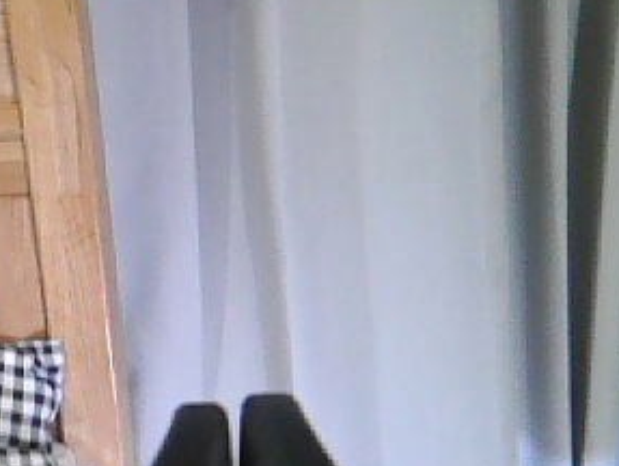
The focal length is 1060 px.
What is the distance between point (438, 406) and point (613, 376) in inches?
9.82

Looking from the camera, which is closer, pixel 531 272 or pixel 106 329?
pixel 106 329

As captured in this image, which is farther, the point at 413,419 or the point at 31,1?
the point at 413,419

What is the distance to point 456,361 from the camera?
111.8cm

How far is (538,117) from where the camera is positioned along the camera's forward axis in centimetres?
115.4

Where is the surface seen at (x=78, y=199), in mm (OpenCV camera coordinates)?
(-208, -30, 952)

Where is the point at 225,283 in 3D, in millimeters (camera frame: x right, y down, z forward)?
(-87, 53, 1109)

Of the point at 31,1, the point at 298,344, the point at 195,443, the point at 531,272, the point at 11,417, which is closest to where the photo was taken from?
the point at 195,443

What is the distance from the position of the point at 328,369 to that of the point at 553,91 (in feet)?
1.221

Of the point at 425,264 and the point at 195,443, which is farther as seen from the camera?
the point at 425,264

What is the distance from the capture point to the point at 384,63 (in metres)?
1.056

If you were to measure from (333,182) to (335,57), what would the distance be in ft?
0.406

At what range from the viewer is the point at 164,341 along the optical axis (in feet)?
3.644

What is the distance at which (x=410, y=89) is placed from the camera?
41.72 inches

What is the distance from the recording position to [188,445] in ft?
0.344

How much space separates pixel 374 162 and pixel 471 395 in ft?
0.864

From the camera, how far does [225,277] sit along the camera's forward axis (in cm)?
110.9

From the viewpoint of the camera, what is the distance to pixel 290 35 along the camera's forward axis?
101.0 centimetres

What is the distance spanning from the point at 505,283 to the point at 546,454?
0.922 feet

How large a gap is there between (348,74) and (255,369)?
31.7 centimetres

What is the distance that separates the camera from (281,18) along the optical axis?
0.998 metres

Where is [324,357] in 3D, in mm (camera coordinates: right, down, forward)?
(15, 125, 1084)

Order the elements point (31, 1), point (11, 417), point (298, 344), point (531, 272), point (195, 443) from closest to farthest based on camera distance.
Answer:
point (195, 443) < point (31, 1) < point (11, 417) < point (298, 344) < point (531, 272)
